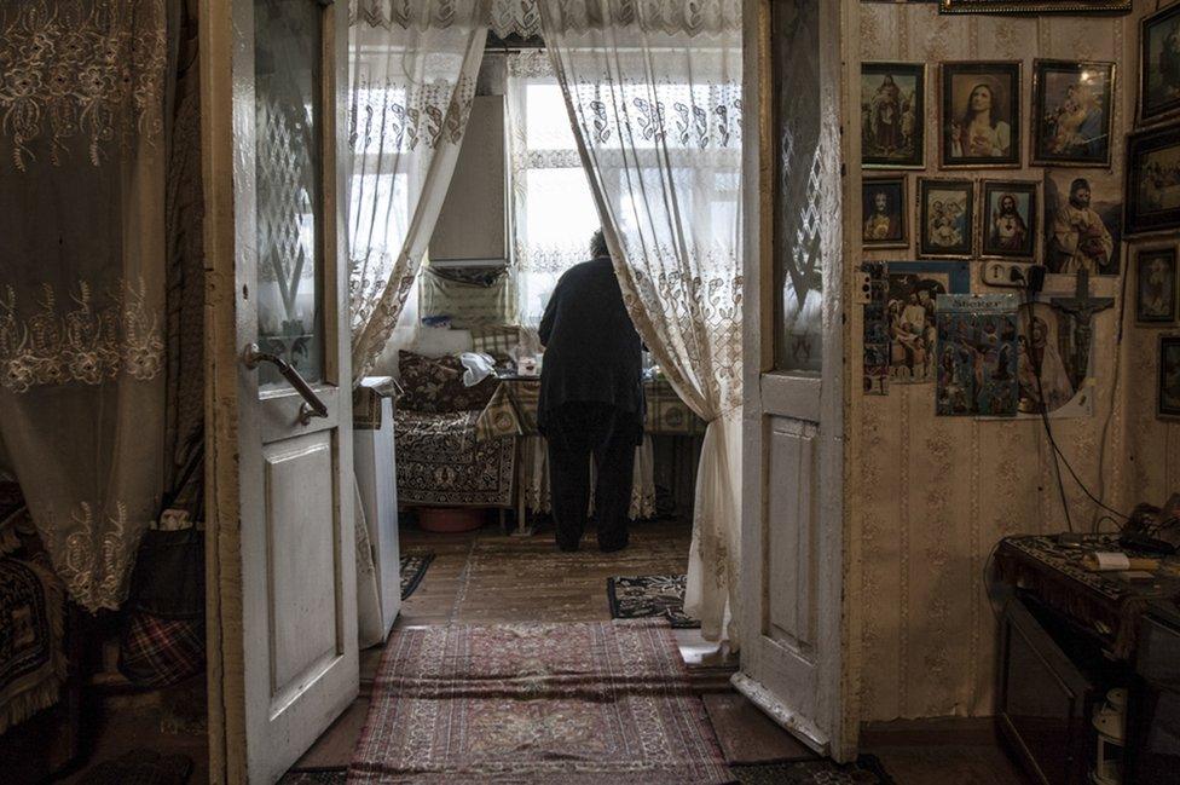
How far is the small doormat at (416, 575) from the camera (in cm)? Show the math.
Edges: (426, 552), (401, 600)
Real span ≈ 27.4 cm
Span in pixels = √((426 - 401)² + (600 - 552)²) = 54 px
Focal length ≈ 820 px
Depth = focal length × real span / span in pixels = 820 × 27.4 / 54 = 416.1 cm
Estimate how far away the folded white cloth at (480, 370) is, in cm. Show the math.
Edges: (461, 363), (495, 363)
Real span ≈ 21.6 cm
Span in pixels = 495 - 461 = 34 px
Depth = focal length × real span / span in pixels = 820 × 21.6 / 34 = 520.9 cm
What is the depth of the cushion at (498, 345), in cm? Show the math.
Edges: (472, 343), (519, 343)
Real span ≈ 32.0 cm
Span in pixels = 519 - 472 = 47 px
Depth = focal length × real span / span in pixels = 820 × 32.0 / 47 = 558.3 cm
